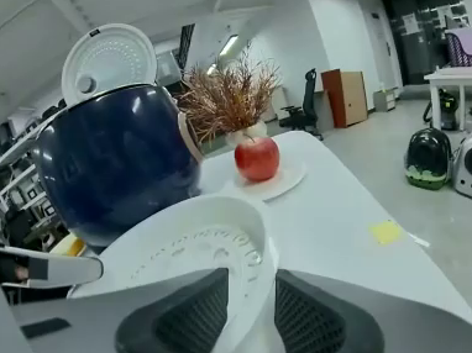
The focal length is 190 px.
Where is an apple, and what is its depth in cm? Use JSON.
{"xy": [258, 153], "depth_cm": 29.2}
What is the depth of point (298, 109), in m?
2.871
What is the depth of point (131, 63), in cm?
37.6
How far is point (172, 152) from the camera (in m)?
0.252
